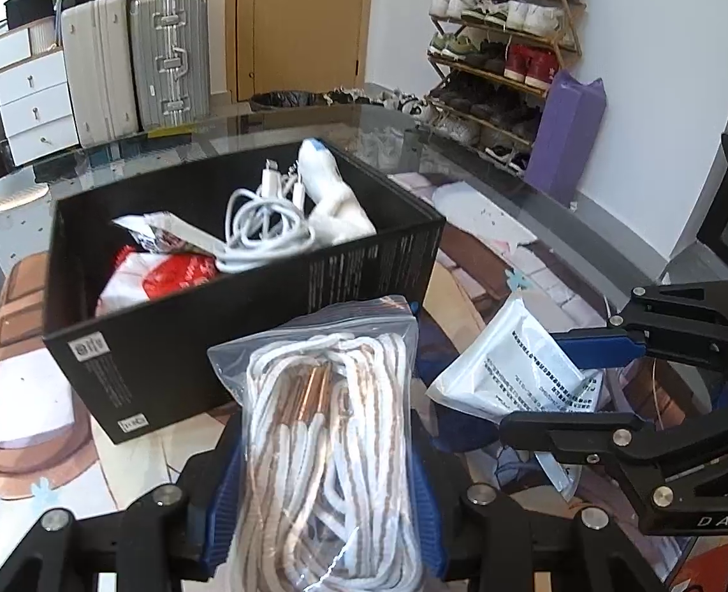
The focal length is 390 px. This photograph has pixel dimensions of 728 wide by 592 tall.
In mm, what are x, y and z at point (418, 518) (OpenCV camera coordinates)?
(15, 55, 86)

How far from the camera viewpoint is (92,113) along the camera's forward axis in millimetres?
1298

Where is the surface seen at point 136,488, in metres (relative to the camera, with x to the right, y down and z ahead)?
(-0.097, 0.083, 0.133)

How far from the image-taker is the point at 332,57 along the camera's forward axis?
2.230m

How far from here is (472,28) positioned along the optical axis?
4.900ft

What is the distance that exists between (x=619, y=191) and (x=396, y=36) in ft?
5.284

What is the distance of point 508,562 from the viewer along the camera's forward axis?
57 millimetres

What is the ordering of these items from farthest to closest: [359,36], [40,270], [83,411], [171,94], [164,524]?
[359,36] → [171,94] → [40,270] → [83,411] → [164,524]

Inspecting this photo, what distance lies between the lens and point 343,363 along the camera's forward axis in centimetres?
12.3

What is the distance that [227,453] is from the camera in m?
0.090

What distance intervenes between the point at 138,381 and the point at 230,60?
2.382m

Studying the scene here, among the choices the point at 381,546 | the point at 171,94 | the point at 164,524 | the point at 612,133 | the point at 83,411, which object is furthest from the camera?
the point at 171,94

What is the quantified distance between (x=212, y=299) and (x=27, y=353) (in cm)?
15.6

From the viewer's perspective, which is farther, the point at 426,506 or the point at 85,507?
the point at 85,507

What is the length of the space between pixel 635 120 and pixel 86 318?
1663mm

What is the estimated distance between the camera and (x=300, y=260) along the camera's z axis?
146 mm

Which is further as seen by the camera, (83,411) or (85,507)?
(83,411)

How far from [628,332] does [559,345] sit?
3.5 cm

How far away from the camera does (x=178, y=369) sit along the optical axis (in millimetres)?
141

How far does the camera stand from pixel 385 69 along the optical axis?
224.8 centimetres

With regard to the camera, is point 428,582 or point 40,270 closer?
point 428,582

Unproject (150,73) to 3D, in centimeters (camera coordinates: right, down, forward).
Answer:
(-90.5, -100.3, 133.6)

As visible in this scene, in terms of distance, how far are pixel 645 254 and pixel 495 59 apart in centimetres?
97.6
